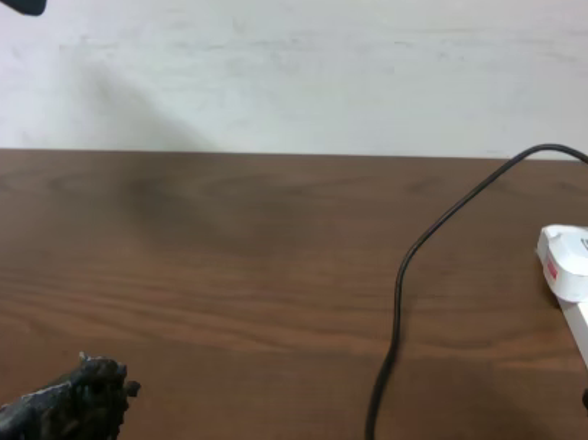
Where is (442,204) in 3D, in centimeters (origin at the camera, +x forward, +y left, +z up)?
(48.6, -15.9, 1.7)

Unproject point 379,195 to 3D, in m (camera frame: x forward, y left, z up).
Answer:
(0.518, -0.096, 0.027)

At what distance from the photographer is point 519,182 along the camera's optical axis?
513 mm

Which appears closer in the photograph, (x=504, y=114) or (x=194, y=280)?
(x=194, y=280)

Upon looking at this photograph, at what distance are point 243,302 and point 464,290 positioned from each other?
17.8 cm

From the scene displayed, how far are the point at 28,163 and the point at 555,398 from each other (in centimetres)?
68.8

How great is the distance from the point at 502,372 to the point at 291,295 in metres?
0.169

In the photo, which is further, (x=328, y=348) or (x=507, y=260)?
(x=507, y=260)

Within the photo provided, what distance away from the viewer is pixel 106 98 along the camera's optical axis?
665 millimetres

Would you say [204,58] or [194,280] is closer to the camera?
[194,280]

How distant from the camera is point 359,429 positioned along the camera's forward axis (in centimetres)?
27.0

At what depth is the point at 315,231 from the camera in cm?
46.2

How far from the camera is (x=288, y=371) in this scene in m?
0.313

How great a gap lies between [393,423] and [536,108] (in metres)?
0.444

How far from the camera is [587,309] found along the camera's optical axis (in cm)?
30.0

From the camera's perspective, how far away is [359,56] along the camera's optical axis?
562 mm

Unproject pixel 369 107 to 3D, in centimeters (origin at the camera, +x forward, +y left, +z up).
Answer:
(59.0, -9.6, 14.3)

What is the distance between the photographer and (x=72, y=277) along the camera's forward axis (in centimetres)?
43.2

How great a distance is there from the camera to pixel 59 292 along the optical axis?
0.416 m

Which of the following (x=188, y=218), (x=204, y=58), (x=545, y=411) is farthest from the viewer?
(x=204, y=58)

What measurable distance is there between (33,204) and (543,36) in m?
0.613

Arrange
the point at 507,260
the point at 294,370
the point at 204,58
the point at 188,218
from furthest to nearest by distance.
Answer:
the point at 204,58
the point at 188,218
the point at 507,260
the point at 294,370

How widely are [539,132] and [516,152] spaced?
0.120 feet
